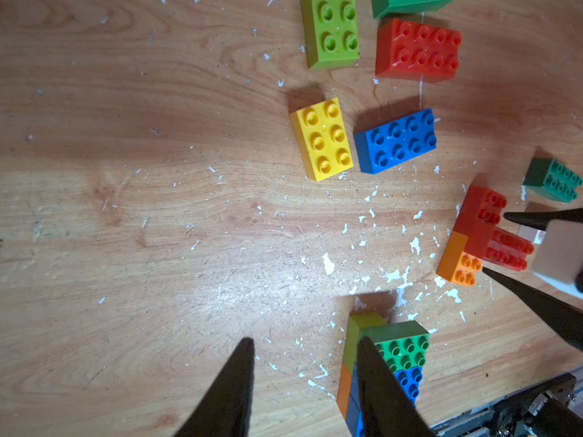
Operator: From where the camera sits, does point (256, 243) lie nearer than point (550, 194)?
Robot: yes
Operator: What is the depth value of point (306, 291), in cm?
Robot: 21.8 cm
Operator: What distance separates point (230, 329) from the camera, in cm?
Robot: 20.5 cm
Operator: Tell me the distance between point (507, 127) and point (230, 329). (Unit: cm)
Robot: 32.8 cm
